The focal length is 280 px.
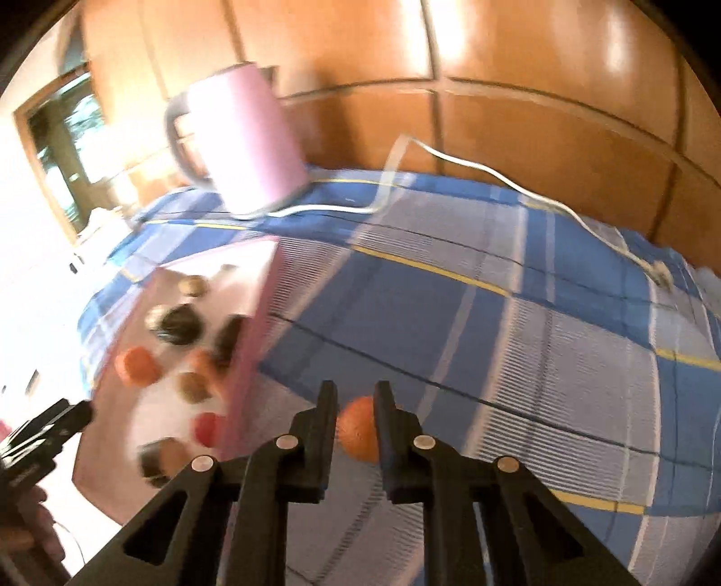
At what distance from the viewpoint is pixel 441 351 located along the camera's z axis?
197 millimetres

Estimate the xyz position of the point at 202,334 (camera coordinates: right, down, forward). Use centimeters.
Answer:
(-14.7, 1.9, 24.0)

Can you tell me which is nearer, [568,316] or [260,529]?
[260,529]

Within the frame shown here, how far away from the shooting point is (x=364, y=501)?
0.445 ft

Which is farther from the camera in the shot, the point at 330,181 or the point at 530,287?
the point at 330,181

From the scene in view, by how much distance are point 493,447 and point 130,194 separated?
73.86 inches

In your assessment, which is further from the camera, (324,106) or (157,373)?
(324,106)

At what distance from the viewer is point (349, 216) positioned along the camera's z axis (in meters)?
0.329

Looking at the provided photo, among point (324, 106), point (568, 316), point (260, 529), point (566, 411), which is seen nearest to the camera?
point (260, 529)

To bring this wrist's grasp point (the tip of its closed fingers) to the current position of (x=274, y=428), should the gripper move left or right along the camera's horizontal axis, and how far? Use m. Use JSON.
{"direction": "left", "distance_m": 0.055}

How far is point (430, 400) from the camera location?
0.174m

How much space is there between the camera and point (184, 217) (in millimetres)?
492

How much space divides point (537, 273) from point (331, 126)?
0.417 m

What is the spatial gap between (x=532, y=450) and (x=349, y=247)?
0.250m

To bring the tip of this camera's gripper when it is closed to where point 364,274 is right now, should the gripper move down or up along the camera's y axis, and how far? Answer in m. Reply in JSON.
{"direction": "up", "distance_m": 0.074}

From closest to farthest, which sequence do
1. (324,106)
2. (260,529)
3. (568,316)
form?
1. (260,529)
2. (568,316)
3. (324,106)

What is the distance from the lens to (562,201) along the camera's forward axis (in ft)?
0.992

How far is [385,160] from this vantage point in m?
0.420

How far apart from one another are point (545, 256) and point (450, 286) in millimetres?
123

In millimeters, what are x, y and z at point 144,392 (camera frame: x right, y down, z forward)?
(-203, 75, 204)

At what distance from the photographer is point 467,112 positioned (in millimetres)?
293

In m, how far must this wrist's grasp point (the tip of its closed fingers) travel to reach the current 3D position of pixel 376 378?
0.063

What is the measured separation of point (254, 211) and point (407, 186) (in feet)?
0.747

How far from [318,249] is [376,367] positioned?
156mm

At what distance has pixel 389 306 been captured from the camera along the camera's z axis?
0.759ft

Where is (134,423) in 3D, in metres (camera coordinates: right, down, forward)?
(-0.205, 0.101, 0.183)

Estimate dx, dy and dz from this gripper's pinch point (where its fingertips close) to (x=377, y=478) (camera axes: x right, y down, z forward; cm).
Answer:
(1.3, 6.1, 1.5)
